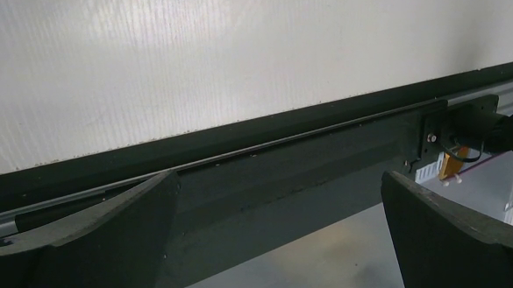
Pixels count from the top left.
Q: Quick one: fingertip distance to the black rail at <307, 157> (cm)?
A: about 25.0 cm
